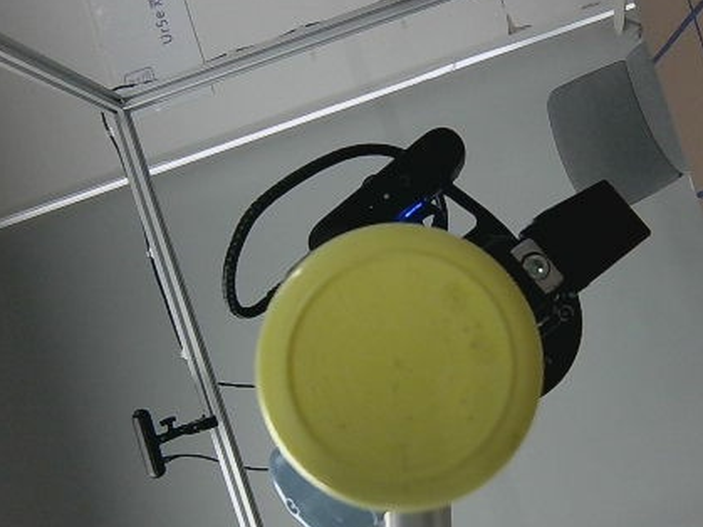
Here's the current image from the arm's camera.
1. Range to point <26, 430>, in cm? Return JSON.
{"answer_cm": 274}
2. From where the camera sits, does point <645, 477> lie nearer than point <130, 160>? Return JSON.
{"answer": false}
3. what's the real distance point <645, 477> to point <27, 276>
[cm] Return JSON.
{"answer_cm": 216}
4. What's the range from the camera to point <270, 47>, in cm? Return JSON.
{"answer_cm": 139}
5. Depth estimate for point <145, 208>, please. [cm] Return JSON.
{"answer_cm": 140}
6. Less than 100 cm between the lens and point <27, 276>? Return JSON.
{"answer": false}
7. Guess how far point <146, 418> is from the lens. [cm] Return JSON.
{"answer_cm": 136}
